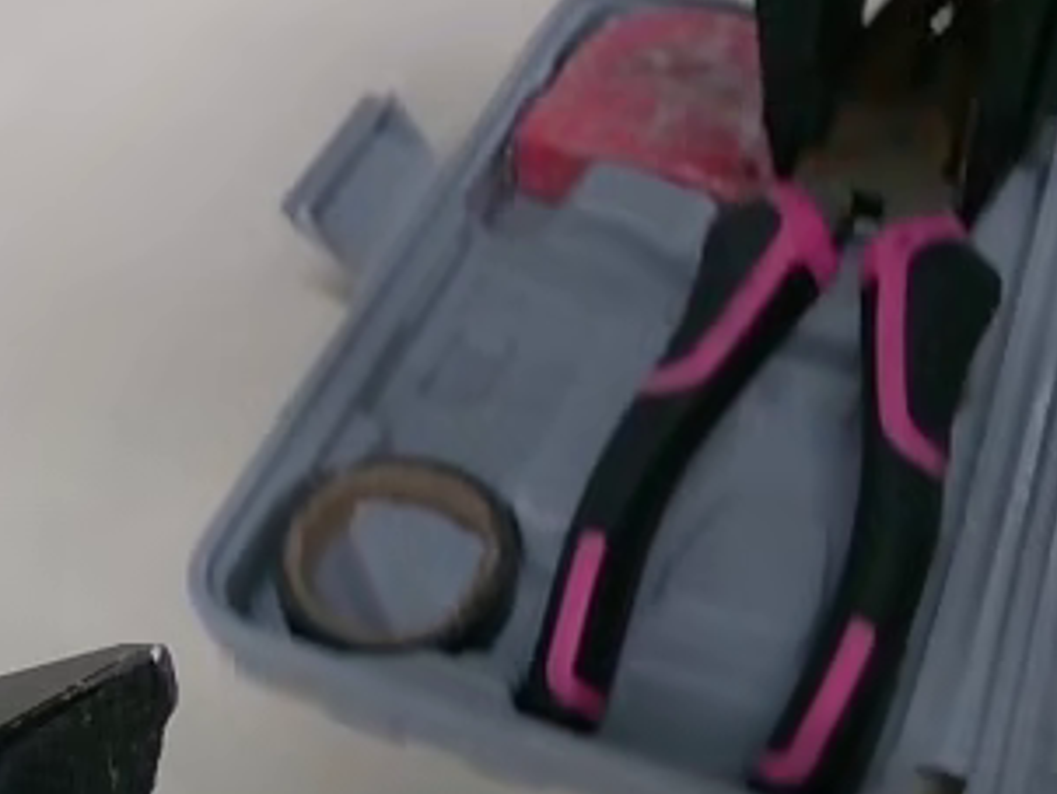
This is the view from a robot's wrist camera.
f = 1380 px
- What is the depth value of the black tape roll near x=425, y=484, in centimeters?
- 24.4 centimeters
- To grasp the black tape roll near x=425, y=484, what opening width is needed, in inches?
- 1.6 inches
